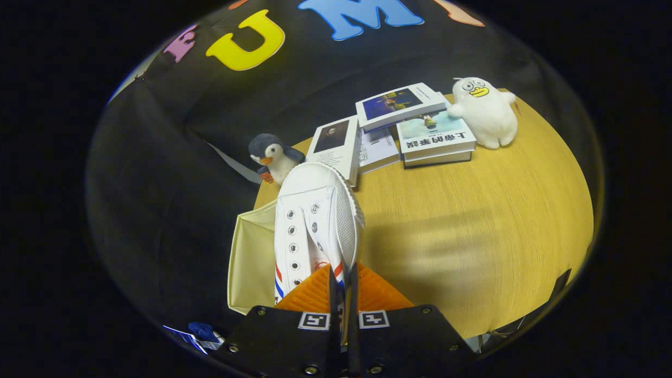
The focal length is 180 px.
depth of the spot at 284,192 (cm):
17.2
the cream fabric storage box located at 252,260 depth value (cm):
38.1
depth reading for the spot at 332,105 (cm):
67.4
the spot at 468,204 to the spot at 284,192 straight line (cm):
33.8
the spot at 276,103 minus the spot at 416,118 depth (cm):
27.8
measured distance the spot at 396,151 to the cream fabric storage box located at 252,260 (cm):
48.5
